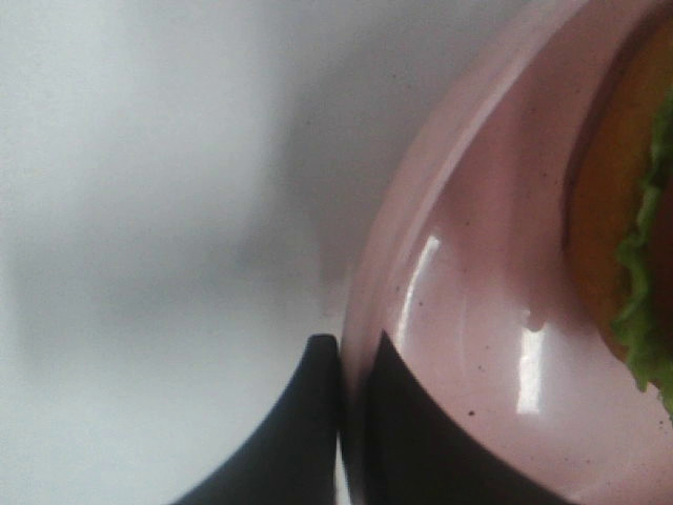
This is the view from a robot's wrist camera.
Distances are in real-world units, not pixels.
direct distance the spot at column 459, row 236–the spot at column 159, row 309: 7.6 centimetres.
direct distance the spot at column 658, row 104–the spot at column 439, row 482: 10.0 centimetres.
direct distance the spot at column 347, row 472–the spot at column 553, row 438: 8.6 centimetres.
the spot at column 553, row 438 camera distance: 15.2 centimetres.
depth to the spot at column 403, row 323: 12.8 centimetres.
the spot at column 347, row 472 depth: 9.3 centimetres.
